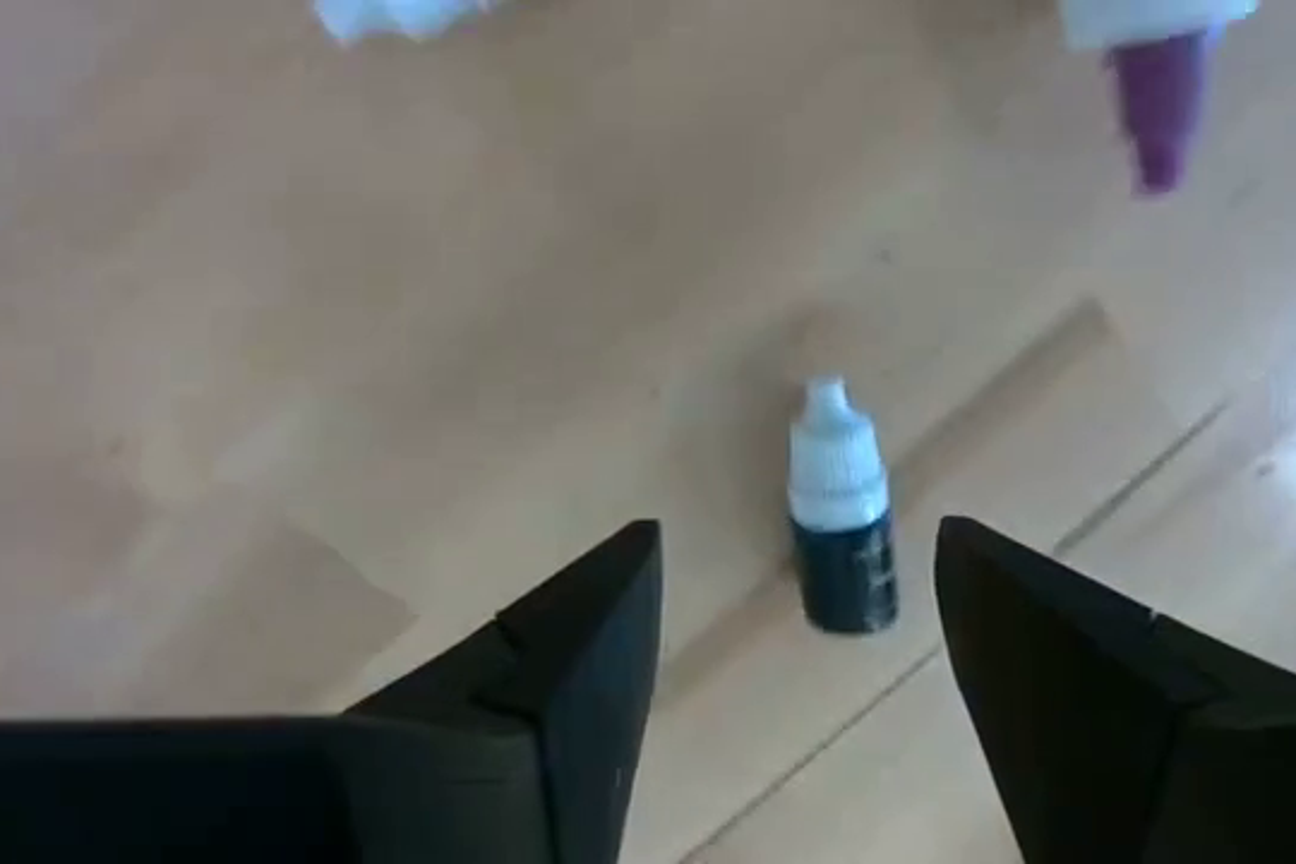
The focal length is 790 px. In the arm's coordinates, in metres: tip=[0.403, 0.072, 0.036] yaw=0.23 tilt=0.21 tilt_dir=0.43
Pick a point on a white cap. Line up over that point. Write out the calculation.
White cap: pixel (838, 493)
Spot straight below the gripper: (752, 456)
Offset right in the image: about 0.013 m
Offset up in the image: about -0.002 m
Image right, in the arm's axes = (cos(yaw), sin(yaw)) = (cos(0.23), sin(0.23)) = (0.974, 0.228)
Image up, in the arm's axes = (-sin(yaw), cos(yaw)) = (-0.228, 0.974)
Move = offset right * image right + offset up * image up = 0.013 * (0.974, 0.228) + (-0.002) * (-0.228, 0.974) = (0.013, 0.001) m
Goal = tip + move = (0.403, 0.072) + (0.013, 0.001) = (0.416, 0.073) m
Distance to move = sqrt(0.013^2 + 0.001^2) = 0.013 m
Lined up already (within 0.02 m)? 0.013 < 0.02, so yes
